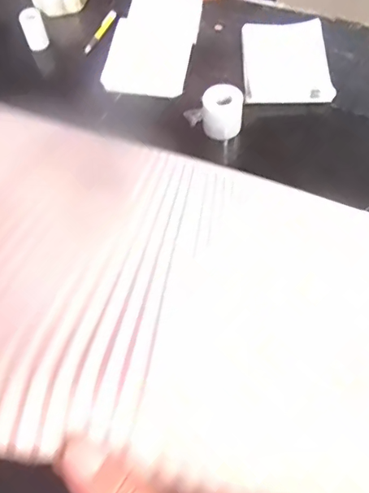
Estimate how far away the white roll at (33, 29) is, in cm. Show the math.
Edge pixels: (26, 8), (41, 51)
True size ≈ 9.2 cm
Size in the image = sqrt((41 - 26)^2 + (51 - 8)^2) = 46 px
Focal length ≈ 460 px
Depth = focal length * true size / size in the image = 460 * 9.2 / 46 = 92.0 cm
